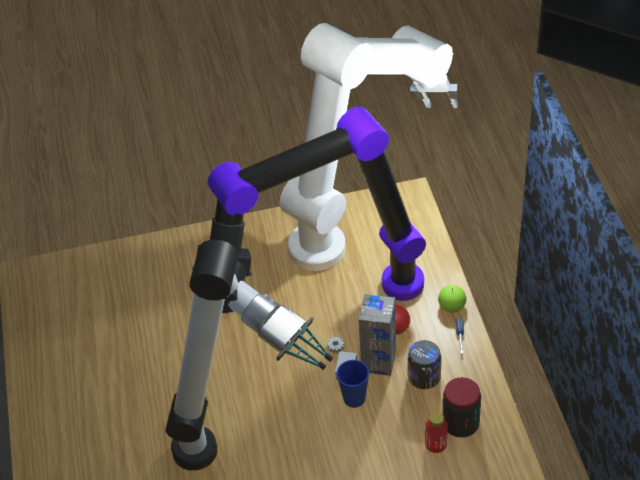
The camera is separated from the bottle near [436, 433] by 2.7 meters.
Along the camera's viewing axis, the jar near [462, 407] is 2.7 meters out.
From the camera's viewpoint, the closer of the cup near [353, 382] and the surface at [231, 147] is the cup near [353, 382].
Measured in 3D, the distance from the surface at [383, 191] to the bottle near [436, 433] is 0.5 meters.
